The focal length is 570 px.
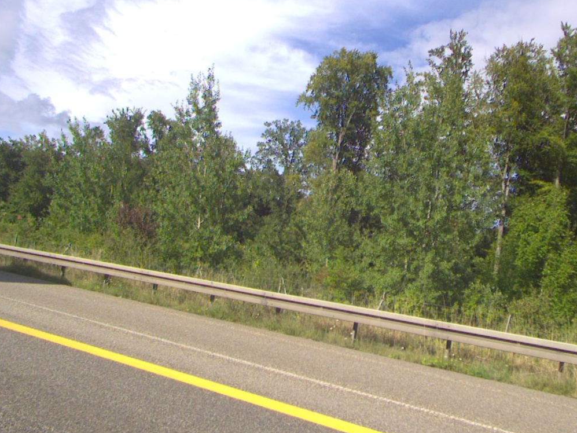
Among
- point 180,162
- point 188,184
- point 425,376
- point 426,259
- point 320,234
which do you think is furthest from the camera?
point 180,162

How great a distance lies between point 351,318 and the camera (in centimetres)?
1114

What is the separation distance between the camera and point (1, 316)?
918 cm

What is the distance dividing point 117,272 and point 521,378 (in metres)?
10.6

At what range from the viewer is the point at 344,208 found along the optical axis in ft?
85.5

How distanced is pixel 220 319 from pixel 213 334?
262 centimetres

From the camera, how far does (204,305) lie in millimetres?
13437

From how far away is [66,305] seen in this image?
37.5 feet

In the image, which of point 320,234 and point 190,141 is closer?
point 320,234

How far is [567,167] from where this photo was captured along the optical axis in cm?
5132

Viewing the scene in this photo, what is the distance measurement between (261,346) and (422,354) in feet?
9.92

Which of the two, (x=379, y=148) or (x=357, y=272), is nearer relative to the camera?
(x=379, y=148)

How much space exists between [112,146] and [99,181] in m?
2.52

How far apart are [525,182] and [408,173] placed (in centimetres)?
3877

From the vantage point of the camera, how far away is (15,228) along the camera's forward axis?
3443 cm

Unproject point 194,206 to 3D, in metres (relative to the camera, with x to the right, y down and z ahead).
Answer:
(-4.72, -0.45, 29.46)

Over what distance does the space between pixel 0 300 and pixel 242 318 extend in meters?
4.65

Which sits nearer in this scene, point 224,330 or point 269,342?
point 269,342

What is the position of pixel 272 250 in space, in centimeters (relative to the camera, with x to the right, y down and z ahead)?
(-96, 211, 3676)

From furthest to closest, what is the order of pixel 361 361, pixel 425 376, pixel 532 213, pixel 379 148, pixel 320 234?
1. pixel 532 213
2. pixel 320 234
3. pixel 379 148
4. pixel 361 361
5. pixel 425 376

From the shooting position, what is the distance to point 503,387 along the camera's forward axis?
821 cm

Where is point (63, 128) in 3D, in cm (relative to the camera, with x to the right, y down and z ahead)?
(-1414, -528, 3779)

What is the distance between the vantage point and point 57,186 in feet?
122
